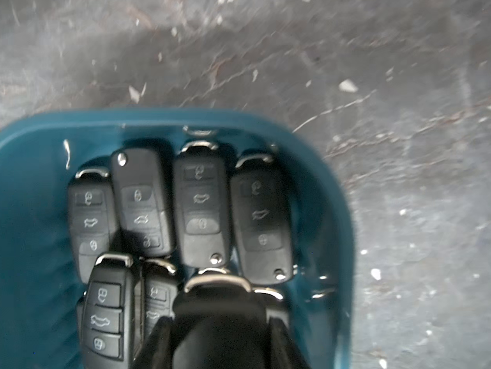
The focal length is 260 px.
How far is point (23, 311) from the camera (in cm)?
14.0
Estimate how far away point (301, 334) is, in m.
0.146
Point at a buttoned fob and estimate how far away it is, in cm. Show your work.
Position in the image: (107, 314)
Opposite edges: (80, 320), (134, 323)
Span in pixels = √((134 - 80)² + (323 - 320)²) = 54 px
Physical span ≈ 3.1 cm
Distance = focal length · physical span / span in pixels = 260 · 3.1 / 54 = 14.9 cm
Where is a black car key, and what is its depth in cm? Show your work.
Position in the image: (257, 191)
Opposite edges: (233, 223), (289, 216)
Span in pixels = √((289 - 233)² + (223 - 216)²) = 56 px
Physical span ≈ 3.1 cm
Distance = focal length · physical span / span in pixels = 260 · 3.1 / 56 = 14.4 cm
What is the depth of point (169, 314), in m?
0.156
